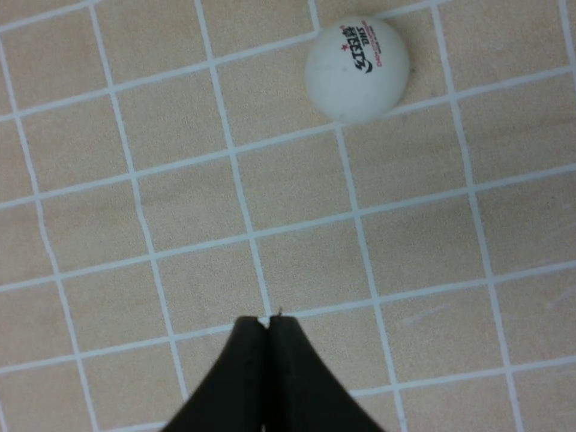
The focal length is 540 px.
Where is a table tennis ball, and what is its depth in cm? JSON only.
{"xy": [357, 60], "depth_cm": 19.3}
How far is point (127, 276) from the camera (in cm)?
25.2
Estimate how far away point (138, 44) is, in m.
0.241
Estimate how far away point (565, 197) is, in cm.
22.2
